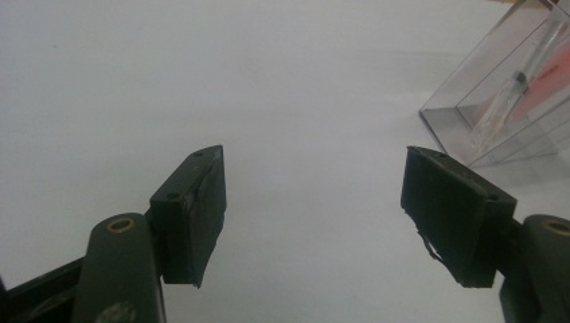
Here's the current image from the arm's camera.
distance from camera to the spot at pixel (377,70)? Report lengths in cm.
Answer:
Estimated at 25.6 centimeters.
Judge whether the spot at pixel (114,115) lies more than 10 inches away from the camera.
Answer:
No.
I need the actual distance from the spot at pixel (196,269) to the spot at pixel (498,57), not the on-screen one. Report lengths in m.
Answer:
Close to 0.210 meters.
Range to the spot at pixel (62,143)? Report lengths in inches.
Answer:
About 5.9 inches from the camera.
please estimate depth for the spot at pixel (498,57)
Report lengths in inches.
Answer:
Roughly 7.1 inches.
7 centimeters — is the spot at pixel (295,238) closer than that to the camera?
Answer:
No.
